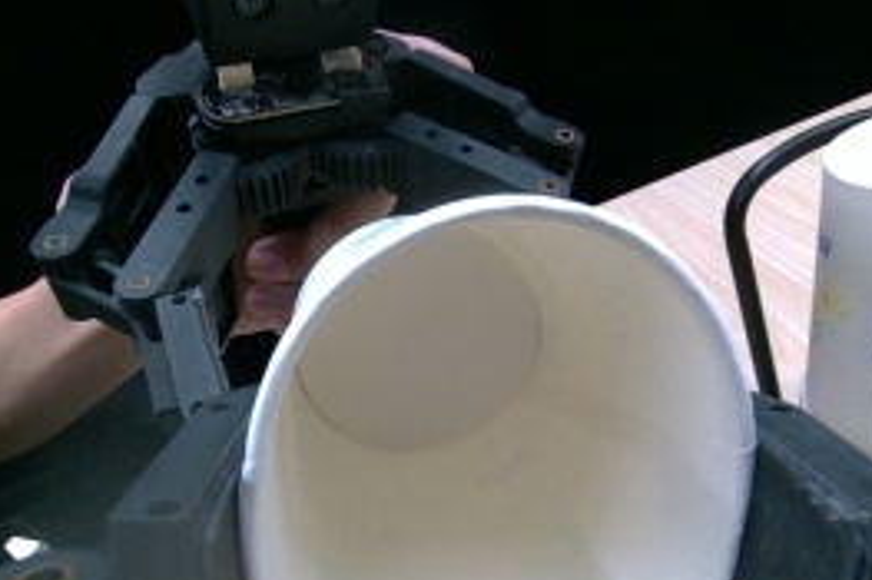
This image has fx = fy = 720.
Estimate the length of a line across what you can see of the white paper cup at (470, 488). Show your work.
Real span ≈ 6.1 cm
Edges: (246, 461), (740, 522)
Span in the image = √((740 - 246)² + (522 - 461)²) = 498 px
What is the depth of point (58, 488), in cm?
43.2
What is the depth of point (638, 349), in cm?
10.5
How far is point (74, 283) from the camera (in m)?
0.151
